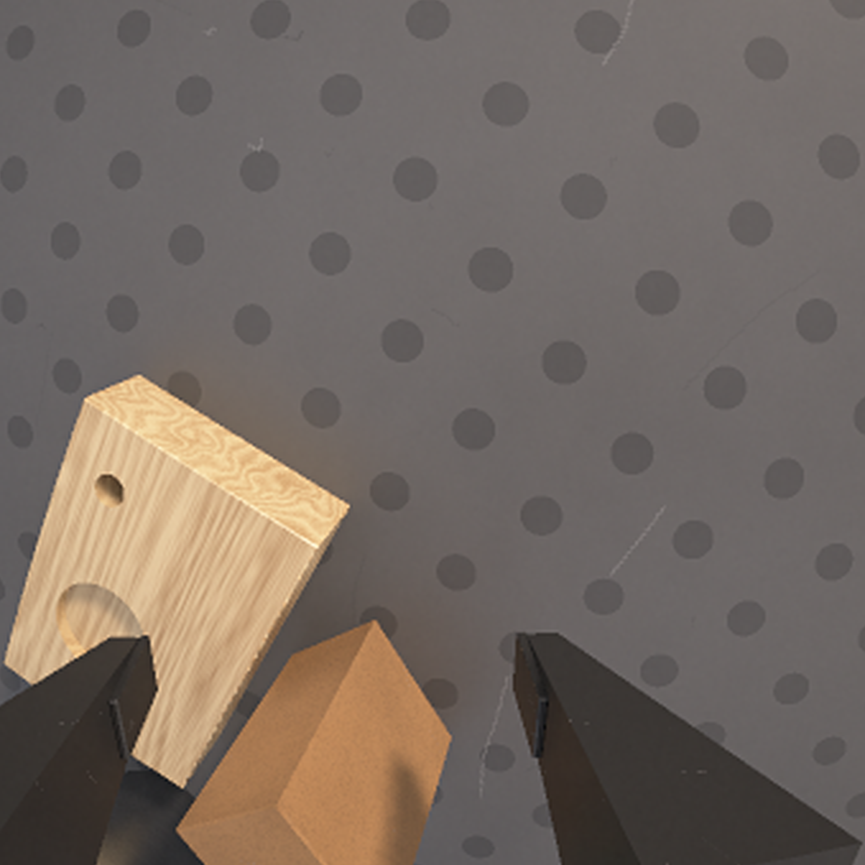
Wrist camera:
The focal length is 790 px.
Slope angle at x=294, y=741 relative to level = 90 degrees
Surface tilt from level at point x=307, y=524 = 89 degrees
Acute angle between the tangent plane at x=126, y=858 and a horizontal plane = 83 degrees
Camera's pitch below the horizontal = 71 degrees
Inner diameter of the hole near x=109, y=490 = 11 mm
